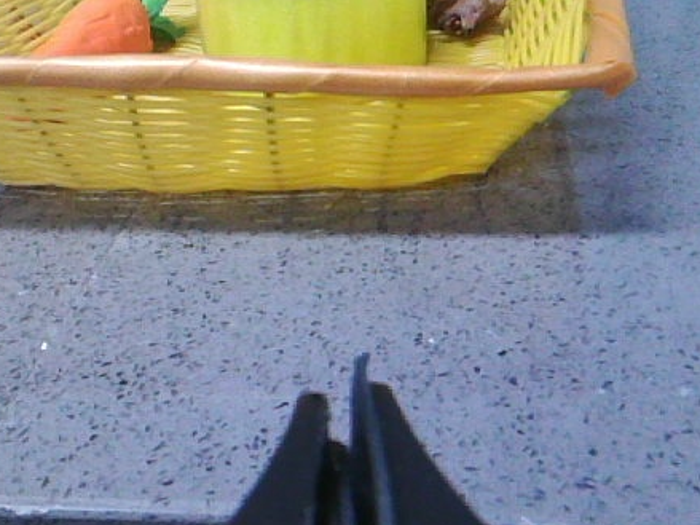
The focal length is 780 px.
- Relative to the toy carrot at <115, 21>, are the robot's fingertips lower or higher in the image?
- In the image, the robot's fingertips appear lower than the toy carrot at <115, 21>.
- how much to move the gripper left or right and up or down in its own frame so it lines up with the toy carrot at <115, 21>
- It's 11.1 cm to the left and 3.3 cm up in the gripper's frame.
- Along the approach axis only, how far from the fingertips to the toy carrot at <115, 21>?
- Something like 30.1 cm.
